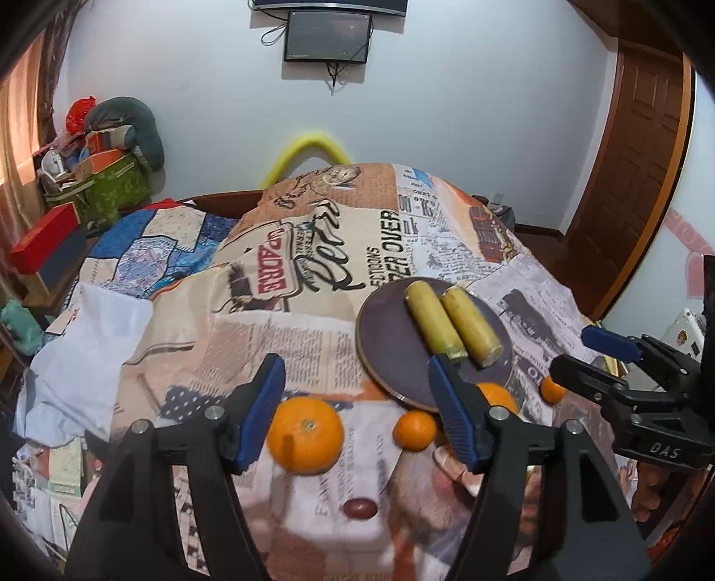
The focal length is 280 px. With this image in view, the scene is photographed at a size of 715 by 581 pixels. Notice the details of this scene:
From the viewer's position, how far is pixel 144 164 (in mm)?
1039

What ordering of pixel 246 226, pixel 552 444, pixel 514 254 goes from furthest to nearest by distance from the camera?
pixel 246 226 > pixel 514 254 > pixel 552 444

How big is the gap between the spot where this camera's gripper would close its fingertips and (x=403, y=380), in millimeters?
152

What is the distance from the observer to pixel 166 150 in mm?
1112

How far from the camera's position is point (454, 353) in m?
0.269

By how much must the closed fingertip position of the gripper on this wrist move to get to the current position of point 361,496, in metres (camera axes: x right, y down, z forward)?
(0.003, 0.130, 0.041)

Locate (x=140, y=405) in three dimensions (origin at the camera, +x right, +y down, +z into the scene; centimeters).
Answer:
(-22.9, 12.3, 20.1)

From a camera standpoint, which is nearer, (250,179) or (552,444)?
(552,444)

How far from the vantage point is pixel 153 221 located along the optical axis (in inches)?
27.73

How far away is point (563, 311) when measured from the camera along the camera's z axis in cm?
38.7

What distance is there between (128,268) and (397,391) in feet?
2.487

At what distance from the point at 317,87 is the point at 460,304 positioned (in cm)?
132.5

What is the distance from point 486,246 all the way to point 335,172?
0.402 meters

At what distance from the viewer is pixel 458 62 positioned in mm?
1040

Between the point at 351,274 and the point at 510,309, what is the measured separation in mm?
245

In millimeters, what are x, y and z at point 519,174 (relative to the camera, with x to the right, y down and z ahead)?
(1129, -802, 1572)

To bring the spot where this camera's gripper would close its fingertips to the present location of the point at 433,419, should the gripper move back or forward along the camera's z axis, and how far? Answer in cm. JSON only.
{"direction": "forward", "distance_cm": 8.6}

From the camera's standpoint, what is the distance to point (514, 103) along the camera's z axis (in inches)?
47.42

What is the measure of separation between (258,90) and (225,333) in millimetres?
1325

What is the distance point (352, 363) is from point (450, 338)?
106 mm

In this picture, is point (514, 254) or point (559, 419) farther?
point (514, 254)

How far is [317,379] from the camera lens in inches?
10.02

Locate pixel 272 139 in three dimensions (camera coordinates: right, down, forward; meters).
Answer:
(-0.448, -0.779, 1.242)

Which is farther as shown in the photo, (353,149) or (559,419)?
(353,149)

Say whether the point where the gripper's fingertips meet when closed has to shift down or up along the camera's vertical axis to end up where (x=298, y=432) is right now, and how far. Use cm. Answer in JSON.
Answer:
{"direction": "down", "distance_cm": 6.9}

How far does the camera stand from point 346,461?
0.198 meters

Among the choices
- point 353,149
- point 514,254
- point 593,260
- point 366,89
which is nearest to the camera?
point 514,254
